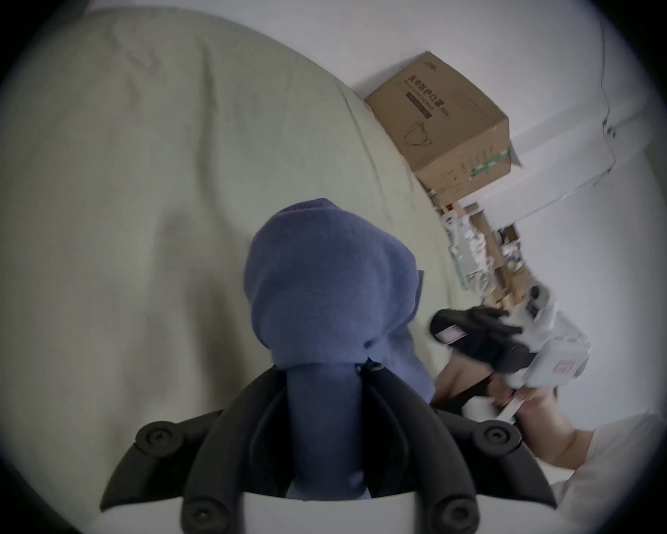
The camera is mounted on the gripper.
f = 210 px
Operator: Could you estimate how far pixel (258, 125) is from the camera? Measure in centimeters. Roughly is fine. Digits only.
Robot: 20
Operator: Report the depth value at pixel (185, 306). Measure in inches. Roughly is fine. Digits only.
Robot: 4
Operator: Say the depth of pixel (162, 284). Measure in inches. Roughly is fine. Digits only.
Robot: 4
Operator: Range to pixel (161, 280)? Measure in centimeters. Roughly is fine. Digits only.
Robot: 9
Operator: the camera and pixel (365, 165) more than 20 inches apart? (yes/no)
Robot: No.
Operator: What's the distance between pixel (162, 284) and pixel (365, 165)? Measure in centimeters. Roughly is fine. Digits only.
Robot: 39
